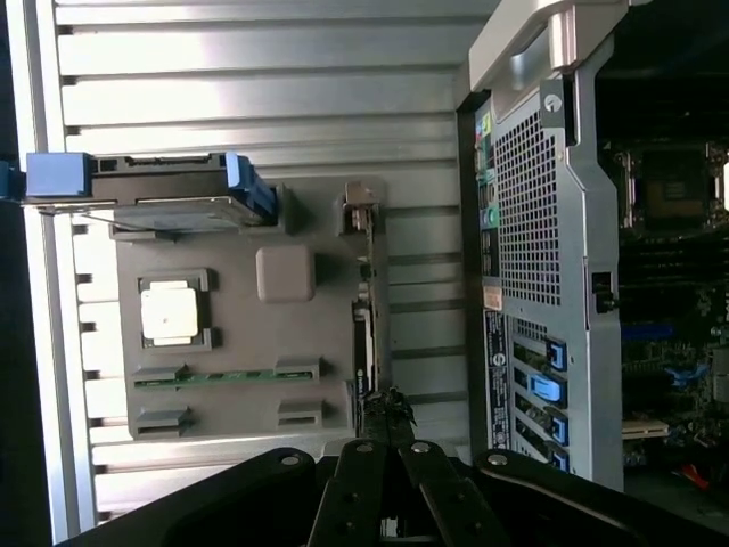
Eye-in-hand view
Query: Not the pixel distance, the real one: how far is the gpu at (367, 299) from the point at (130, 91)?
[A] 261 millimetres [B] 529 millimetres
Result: A
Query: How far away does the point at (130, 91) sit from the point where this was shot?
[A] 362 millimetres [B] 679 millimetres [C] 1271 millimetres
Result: A
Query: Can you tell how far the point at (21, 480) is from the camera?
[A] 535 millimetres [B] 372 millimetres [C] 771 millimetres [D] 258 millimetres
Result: B
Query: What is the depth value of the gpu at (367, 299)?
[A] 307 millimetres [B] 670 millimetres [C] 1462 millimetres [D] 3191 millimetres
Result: A
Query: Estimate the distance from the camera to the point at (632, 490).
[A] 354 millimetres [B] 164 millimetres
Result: A
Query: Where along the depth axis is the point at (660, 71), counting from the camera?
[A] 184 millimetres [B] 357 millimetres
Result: B
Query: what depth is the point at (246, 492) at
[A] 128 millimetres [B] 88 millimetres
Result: B
